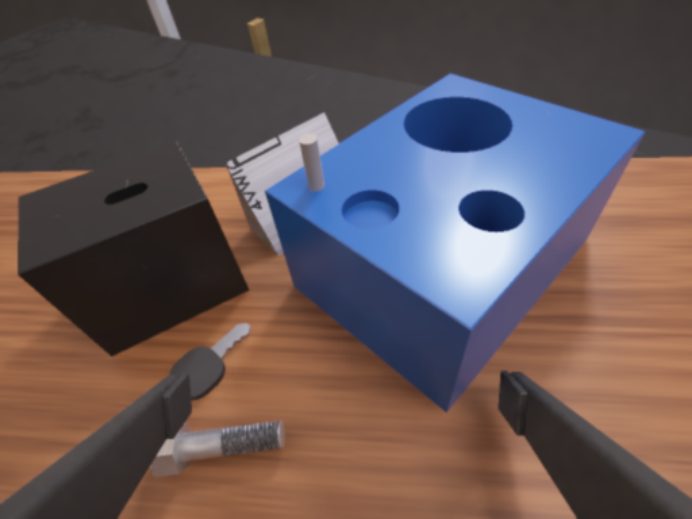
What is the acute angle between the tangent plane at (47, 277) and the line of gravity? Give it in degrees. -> 0°
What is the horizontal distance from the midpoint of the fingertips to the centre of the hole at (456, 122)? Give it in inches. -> 5 inches
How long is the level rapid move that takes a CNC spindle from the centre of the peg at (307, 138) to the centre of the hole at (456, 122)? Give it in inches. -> 3 inches
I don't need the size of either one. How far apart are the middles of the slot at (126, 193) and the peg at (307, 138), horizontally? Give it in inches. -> 3 inches
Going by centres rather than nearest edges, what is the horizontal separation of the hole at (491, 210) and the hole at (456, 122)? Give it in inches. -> 2 inches
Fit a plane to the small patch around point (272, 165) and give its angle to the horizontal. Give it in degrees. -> 57°
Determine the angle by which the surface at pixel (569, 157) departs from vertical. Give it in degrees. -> 90°
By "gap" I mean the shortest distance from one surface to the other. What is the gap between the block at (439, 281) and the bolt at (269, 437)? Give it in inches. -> 2 inches
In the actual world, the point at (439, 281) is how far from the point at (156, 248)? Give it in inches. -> 4 inches
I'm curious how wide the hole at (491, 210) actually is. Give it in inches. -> 1 inch
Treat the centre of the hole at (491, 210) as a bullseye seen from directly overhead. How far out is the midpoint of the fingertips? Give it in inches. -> 3 inches
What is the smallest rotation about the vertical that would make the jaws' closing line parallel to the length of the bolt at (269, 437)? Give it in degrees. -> 5°
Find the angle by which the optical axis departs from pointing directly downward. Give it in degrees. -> 41°
